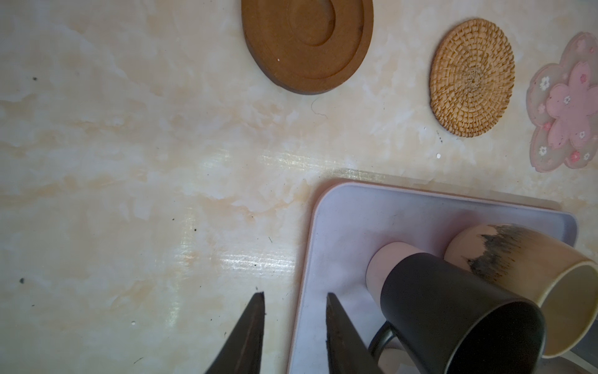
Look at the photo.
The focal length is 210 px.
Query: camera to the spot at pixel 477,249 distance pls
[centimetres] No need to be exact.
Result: Estimated at 20 cm.
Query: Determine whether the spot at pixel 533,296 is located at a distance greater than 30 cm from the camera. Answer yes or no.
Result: No.
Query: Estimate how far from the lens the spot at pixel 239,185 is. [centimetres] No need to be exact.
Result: About 18 cm from the camera.
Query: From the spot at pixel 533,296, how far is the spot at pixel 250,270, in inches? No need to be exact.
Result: That's roughly 9 in.
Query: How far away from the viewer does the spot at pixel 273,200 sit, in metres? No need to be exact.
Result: It's roughly 0.19 m from the lens.
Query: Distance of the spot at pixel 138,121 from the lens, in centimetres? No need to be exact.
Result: Looks like 16 cm.
